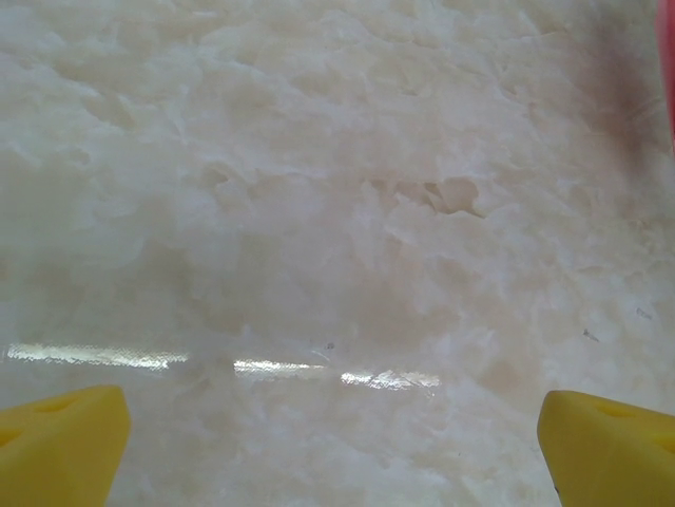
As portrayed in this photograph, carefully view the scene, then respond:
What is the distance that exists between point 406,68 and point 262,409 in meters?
0.237

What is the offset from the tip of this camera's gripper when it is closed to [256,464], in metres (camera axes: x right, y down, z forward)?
(-0.036, 0.065, 0.105)

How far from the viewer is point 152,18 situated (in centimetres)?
24.1

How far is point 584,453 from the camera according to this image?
7.9 cm

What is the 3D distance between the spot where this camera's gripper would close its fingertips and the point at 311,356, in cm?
12.6

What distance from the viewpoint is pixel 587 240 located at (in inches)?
11.52

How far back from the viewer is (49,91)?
0.704 feet

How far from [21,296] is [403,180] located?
0.696ft

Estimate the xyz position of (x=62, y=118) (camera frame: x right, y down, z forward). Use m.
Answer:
(-0.139, -0.072, 0.213)

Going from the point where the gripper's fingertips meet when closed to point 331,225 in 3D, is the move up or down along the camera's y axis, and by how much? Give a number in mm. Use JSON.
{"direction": "up", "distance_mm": 52}

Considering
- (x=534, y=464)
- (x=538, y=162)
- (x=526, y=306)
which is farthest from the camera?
(x=538, y=162)

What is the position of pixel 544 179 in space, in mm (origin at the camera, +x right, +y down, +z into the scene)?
(154, -56, 296)

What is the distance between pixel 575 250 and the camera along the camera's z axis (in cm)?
28.7

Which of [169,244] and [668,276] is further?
[668,276]

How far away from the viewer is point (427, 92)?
11.24 inches

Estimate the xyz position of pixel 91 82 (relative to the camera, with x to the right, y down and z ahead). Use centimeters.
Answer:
(-12.9, -9.4, 22.2)

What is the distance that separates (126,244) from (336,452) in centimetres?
14.9

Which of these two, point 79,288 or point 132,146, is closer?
point 79,288

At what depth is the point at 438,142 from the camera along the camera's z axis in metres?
0.277

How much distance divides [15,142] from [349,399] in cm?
21.3

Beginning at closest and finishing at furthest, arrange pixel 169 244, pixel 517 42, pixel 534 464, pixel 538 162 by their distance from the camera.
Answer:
pixel 169 244 → pixel 534 464 → pixel 538 162 → pixel 517 42

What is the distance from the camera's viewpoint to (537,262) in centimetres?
27.5

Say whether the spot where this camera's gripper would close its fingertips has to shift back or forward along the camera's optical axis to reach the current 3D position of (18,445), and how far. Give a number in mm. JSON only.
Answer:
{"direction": "back", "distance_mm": 29}

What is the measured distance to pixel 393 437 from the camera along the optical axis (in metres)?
0.220

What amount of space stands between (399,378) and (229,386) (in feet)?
0.299

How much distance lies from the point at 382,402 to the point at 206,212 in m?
0.139

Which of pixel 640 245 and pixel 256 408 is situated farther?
pixel 640 245
